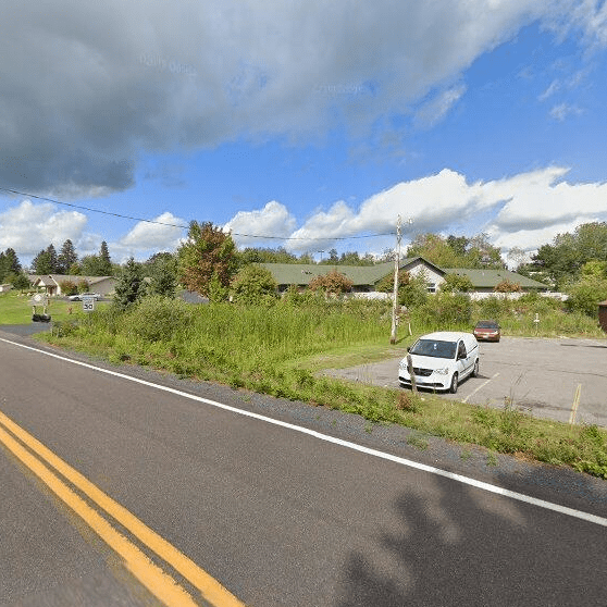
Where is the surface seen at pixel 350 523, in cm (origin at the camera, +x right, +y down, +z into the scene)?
(45, 208, 359)

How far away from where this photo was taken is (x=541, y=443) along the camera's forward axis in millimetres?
5512

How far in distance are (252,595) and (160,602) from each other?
64 centimetres

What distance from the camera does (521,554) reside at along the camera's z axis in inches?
125

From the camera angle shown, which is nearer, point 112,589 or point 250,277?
point 112,589

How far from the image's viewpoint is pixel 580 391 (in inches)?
439

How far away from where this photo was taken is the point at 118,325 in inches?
773

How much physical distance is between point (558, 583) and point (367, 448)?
2.78 meters

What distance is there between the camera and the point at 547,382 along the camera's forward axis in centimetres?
1233

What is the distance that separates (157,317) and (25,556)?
14074 millimetres

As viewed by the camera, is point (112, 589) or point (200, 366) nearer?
point (112, 589)

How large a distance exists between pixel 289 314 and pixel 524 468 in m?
16.3

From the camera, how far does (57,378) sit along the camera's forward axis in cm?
1047

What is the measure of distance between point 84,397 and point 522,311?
3887 centimetres

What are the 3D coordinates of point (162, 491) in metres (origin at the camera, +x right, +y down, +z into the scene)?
(-1.55, 2.06, 4.16)

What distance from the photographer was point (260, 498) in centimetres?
404

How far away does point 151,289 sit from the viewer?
98.7 ft

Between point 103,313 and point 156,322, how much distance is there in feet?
26.6

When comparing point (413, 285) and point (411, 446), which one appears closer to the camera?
point (411, 446)

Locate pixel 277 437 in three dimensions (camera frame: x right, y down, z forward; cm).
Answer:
(-40, 207, 583)

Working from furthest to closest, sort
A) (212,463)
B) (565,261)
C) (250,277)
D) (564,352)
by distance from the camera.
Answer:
(565,261) > (250,277) > (564,352) > (212,463)

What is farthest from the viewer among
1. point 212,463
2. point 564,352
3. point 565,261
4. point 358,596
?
point 565,261

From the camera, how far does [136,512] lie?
12.3 feet
